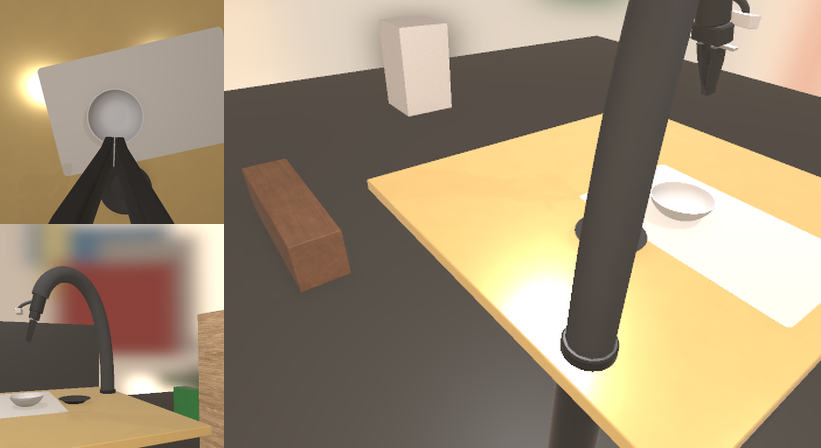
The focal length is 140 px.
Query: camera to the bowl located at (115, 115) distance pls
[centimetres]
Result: 39.6 cm
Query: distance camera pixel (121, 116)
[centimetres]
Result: 39.6 cm
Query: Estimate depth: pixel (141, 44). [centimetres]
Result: 38.5 cm
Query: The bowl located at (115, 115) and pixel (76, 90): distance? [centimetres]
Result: 13.1 cm
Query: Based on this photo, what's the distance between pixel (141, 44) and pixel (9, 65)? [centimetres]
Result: 37.1 cm
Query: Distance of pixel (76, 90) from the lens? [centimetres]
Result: 39.5 cm
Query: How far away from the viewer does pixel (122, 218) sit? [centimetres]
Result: 42.2 cm
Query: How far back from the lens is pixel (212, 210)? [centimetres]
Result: 41.9 cm
